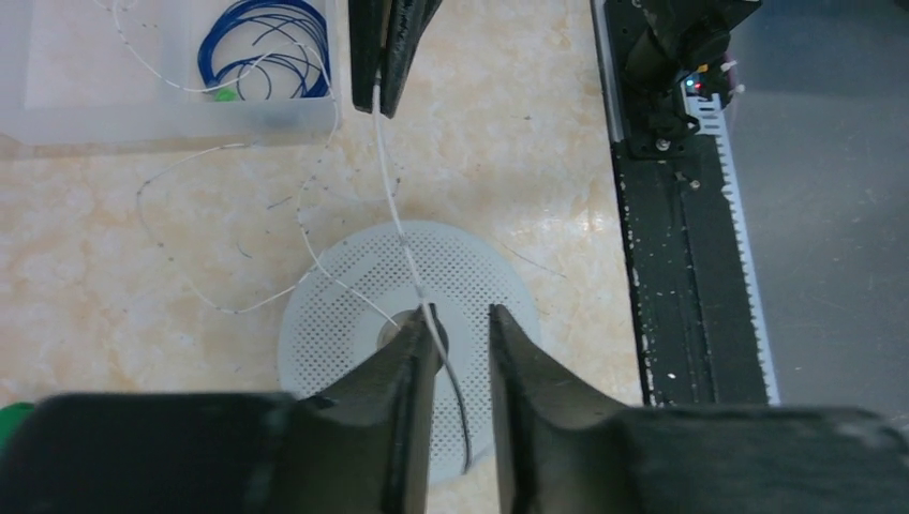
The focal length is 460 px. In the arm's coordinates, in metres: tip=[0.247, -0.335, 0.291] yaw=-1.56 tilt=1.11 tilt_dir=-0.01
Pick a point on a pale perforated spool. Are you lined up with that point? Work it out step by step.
Pale perforated spool: pixel (329, 326)
Spot straight below the gripper: (451, 349)
Offset right in the image: about -0.092 m
Offset up in the image: about 0.017 m
Image right, in the arm's axes = (cos(yaw), sin(yaw)) = (cos(-1.56), sin(-1.56)) = (0.011, -1.000)
Image up, in the arm's axes = (-sin(yaw), cos(yaw)) = (1.000, 0.011)
Move = offset right * image right + offset up * image up = -0.092 * (0.011, -1.000) + 0.017 * (1.000, 0.011) = (0.016, 0.092) m
New position = tip + move = (0.247, -0.335) + (0.016, 0.092) = (0.263, -0.243) m
Length of the move = sqrt(0.016^2 + 0.092^2) = 0.093 m
Lined up (within 0.02 m)? 0.093 >= 0.02, so no
